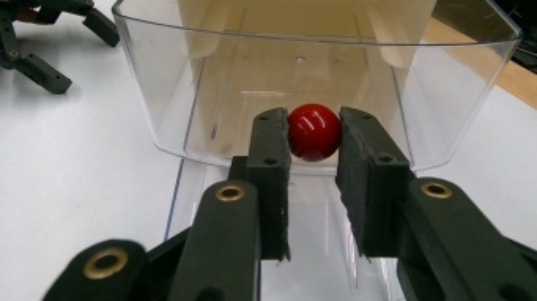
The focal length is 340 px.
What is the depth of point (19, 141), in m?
0.276
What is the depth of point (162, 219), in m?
0.232
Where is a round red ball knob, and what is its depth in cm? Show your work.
Location: (314, 131)
Edge pixels: (314, 104), (314, 161)
Size in pixels = 161 − 104 = 57 px
Real size ≈ 1.8 cm
Distance = focal length × real size / size in pixels = 340 × 1.8 / 57 = 10.7 cm
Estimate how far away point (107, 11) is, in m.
0.442
